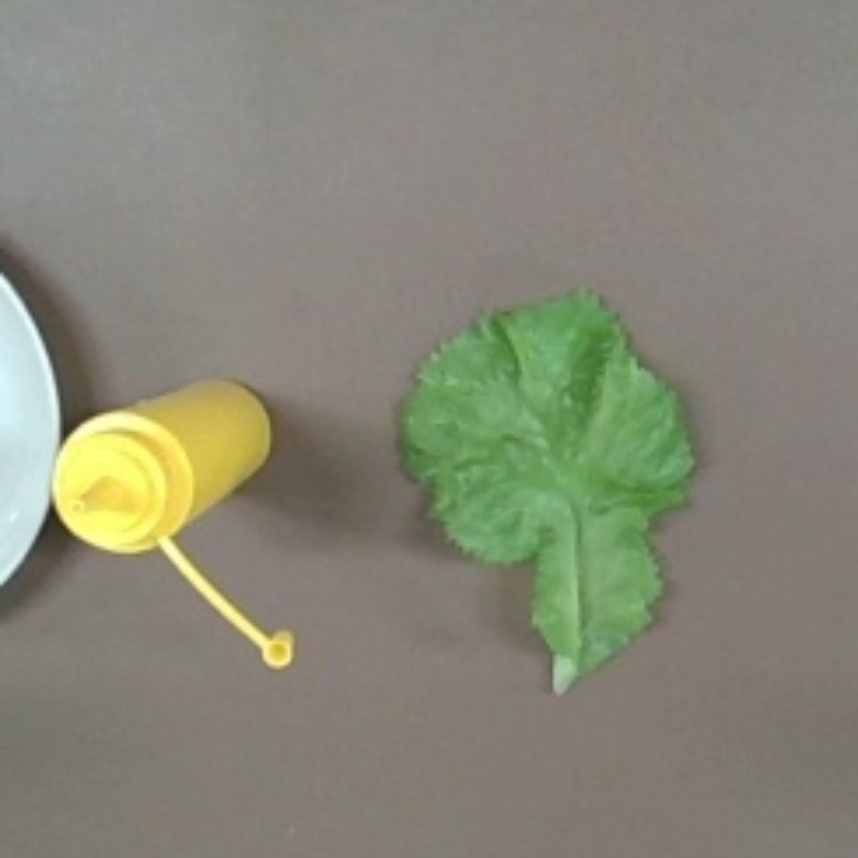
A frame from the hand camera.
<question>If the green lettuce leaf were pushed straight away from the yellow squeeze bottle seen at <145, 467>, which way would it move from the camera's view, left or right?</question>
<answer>Right</answer>
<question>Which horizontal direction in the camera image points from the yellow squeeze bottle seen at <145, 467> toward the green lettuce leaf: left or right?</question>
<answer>Right</answer>
